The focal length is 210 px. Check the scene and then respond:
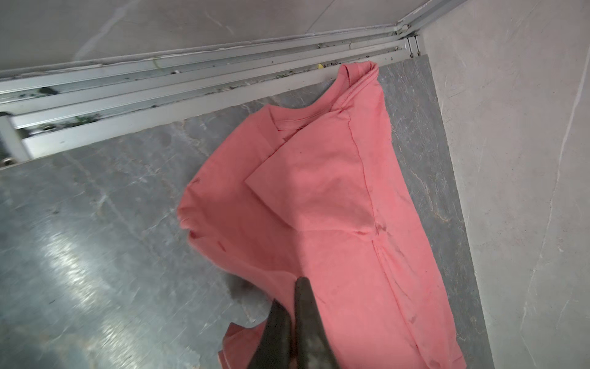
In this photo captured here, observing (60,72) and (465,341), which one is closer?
(60,72)

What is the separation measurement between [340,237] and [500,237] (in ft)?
1.478

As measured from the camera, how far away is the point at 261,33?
28.6 cm

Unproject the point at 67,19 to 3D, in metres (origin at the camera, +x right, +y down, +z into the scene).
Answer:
(-0.180, -0.114, 0.162)

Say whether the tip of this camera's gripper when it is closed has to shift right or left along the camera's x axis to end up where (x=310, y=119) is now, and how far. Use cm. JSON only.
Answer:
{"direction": "right", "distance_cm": 2.1}

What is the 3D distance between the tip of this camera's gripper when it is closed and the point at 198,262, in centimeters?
16.3

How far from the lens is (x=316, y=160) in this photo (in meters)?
0.280

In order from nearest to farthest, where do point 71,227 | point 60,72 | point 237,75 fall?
point 71,227
point 60,72
point 237,75

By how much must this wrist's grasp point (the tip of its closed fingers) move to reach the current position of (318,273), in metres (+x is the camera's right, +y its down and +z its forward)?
(0.033, 0.075, 0.192)

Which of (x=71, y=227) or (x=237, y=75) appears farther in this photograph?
(x=237, y=75)

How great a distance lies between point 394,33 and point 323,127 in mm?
313

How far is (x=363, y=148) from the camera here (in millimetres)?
322

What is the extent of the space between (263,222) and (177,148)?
120mm

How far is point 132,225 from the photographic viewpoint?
0.191 meters

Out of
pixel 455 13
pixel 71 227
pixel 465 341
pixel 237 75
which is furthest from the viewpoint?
pixel 465 341

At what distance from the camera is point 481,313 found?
537 mm

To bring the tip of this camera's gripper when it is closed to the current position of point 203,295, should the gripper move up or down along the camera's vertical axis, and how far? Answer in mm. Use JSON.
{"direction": "down", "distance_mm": 67}

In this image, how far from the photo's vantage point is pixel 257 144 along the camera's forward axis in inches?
9.57

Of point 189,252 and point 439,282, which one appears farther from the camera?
point 439,282

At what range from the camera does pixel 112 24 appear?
0.181 meters

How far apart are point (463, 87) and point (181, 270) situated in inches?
23.11

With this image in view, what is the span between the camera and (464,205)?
0.517 metres

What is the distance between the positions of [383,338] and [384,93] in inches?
15.57

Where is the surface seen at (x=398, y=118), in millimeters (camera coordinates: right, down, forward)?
(193, -101, 387)

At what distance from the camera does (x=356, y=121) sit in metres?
0.312

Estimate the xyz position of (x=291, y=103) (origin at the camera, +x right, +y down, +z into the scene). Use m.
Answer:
(-0.005, -0.091, 0.277)

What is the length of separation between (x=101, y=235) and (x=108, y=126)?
9.2 centimetres
